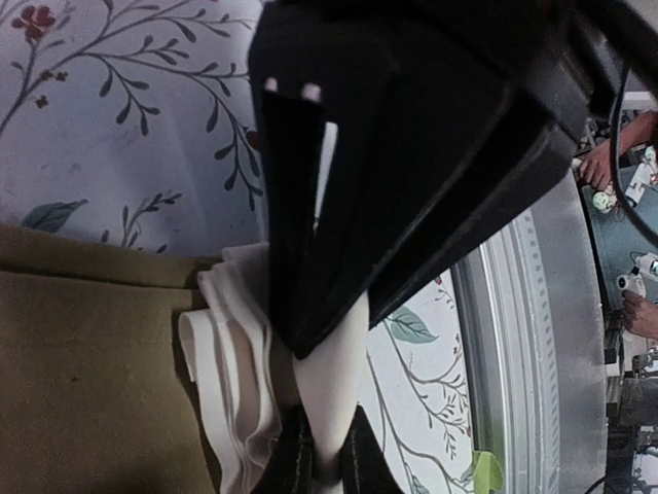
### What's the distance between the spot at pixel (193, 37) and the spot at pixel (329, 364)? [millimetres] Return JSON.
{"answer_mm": 118}

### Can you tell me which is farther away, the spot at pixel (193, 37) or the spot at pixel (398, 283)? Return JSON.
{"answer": "spot at pixel (193, 37)"}

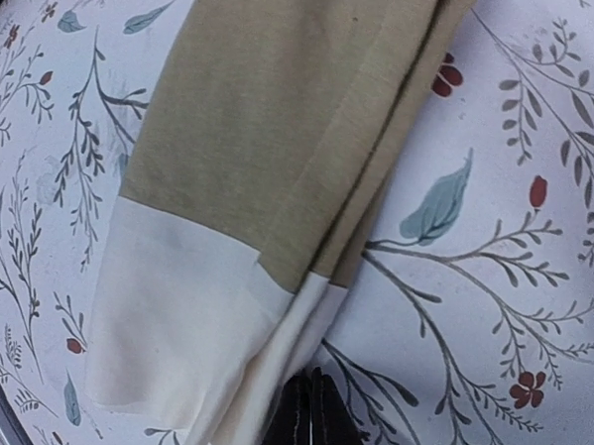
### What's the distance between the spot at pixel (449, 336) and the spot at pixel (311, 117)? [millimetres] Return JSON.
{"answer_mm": 74}

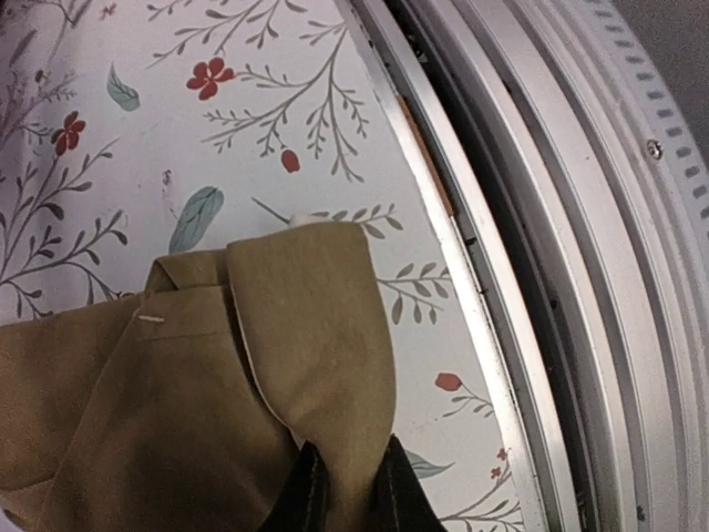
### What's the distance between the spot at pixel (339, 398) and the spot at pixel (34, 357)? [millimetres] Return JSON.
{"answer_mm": 106}

